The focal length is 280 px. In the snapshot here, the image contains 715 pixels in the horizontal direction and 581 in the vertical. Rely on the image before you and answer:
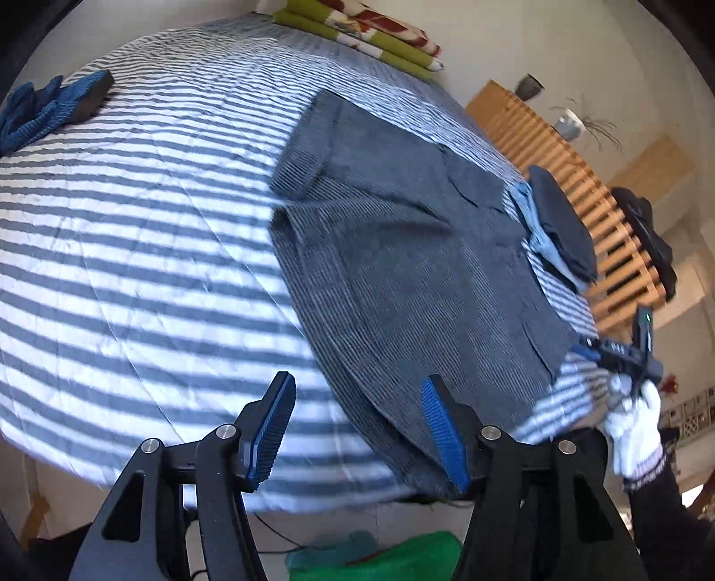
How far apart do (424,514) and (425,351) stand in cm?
69.9

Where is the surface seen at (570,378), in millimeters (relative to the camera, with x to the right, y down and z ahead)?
(345, 121, 333)

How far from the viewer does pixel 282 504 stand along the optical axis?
0.389ft

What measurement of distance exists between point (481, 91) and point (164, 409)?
1.743 m

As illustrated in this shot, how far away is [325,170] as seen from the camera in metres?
0.241

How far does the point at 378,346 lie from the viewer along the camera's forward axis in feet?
0.644

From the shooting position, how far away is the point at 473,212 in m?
0.377

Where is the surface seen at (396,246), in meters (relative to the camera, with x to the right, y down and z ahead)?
(0.035, -0.051, 0.242)

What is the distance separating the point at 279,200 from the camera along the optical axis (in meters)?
0.217

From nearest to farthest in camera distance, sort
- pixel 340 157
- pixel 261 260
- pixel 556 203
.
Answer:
pixel 261 260 < pixel 340 157 < pixel 556 203

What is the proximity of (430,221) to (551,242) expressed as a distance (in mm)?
375

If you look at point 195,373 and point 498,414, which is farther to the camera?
point 498,414

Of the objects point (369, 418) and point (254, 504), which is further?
point (369, 418)

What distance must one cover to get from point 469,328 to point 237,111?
0.368 meters

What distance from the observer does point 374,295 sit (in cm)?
21.4

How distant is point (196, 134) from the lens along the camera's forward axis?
0.208m

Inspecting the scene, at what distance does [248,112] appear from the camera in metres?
0.262
